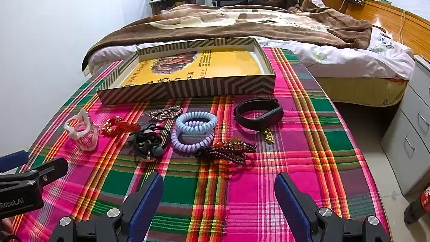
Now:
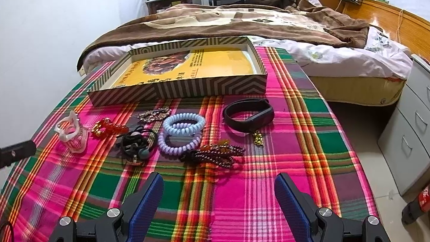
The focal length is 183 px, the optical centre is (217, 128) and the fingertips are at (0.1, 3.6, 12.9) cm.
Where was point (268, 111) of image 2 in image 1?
[278, 110]
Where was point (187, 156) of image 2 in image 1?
[202, 152]
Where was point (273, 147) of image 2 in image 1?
[283, 144]
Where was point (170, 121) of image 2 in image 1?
[182, 119]
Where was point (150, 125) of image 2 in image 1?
[162, 123]
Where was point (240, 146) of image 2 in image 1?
[251, 143]
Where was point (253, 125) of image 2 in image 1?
[263, 123]
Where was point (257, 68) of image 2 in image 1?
[264, 68]
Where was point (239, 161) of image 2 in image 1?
[251, 157]
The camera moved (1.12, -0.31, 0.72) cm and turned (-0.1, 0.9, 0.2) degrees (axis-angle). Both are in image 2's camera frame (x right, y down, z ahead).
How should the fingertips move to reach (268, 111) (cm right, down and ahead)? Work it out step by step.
In image 1: (278, 110)
Lens distortion: small
Without the rotation = (278, 110) rotated by (0.1, -0.9, -0.2) degrees = (275, 110)
Shift in x = 275 - 268 = 7 px, too small to triangulate
Depth by eye ≈ 21.8 cm
Right of the camera ≈ 6.3 cm
Down from the camera ≈ -2.1 cm
From the fingertips = (right, down, depth) - fingertips = (6.3, -2.1, 21.8) - (0.1, 3.6, 12.9) = (6.2, -5.7, 8.9) cm
Between the fingers? no
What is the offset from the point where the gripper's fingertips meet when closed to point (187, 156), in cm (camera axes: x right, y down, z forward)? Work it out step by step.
In image 1: (202, 152)
Lens distortion: small
Without the rotation = (202, 152) rotated by (0.1, -0.9, -0.2) degrees = (199, 152)
Shift in x = 199 - 187 = 12 px
Pixels from centre = 199 - 217 = -18 px
Depth = (focal length * move right - pixels from centre * move ahead) / shift = (183 * 1.12 - (-18) * 0.72) / 12 = (204.96 - (-12.96)) / 12 = 217.92 / 12 = 18.2 cm
Right of the camera = (x - centre x) * depth / focal length = (187 - 217) * 18.2 / 183 = -3.0 cm
Down from the camera = (y - centre y) * depth / focal length = (156 - 128) * 18.2 / 183 = 2.8 cm
From the fingertips = (right, down, depth) - fingertips = (-3.0, 2.8, 18.2) - (0.1, 3.6, 12.9) = (-3.1, -0.8, 5.3) cm
Between the fingers? no
